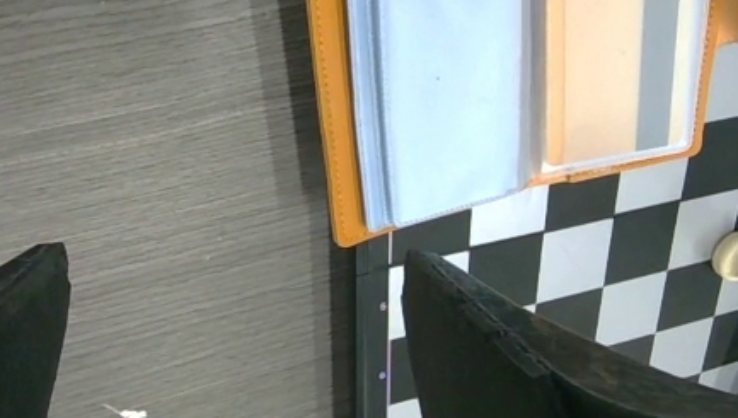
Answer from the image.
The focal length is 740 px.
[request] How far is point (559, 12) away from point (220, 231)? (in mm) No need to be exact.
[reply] 148 mm
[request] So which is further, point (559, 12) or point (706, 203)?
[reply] point (706, 203)
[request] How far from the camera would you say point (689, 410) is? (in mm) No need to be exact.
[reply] 71 mm
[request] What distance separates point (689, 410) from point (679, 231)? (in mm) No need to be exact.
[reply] 312 mm
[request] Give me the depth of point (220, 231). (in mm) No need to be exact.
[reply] 286 mm
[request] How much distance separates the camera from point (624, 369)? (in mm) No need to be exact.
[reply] 92 mm
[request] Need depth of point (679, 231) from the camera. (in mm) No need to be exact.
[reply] 363 mm
